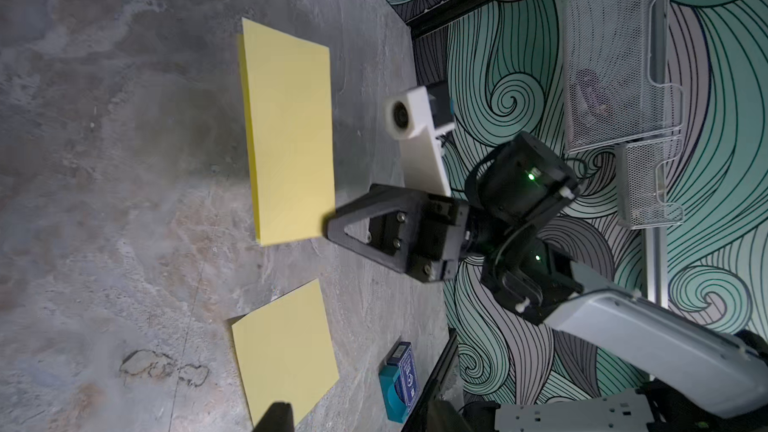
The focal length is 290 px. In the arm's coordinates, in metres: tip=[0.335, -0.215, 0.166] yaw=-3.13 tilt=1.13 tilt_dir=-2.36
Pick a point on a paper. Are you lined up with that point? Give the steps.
Paper: pixel (285, 63)
Where the gripper would land, going straight down: (149, 369)
Error right in the picture ≈ 0.018 m
Error up in the picture ≈ 0.182 m
Picture right, in the arm's axes = (cos(yaw), sin(yaw)) = (cos(-3.13), sin(-3.13)) = (-1.000, -0.012)
Picture up, in the arm's axes = (-sin(yaw), cos(yaw)) = (0.012, -1.000)
Move = error right · picture right + error up · picture up = 0.018 · (-1.000, -0.012) + 0.182 · (0.012, -1.000) = (-0.016, -0.182) m
Goal = tip + move = (0.335, -0.215) + (-0.016, -0.182) = (0.319, -0.397) m
Length of the move = √((-0.016)² + (-0.182)²) = 0.183 m
Lined up (within 0.02 m)? 0.183 ≥ 0.02, so no
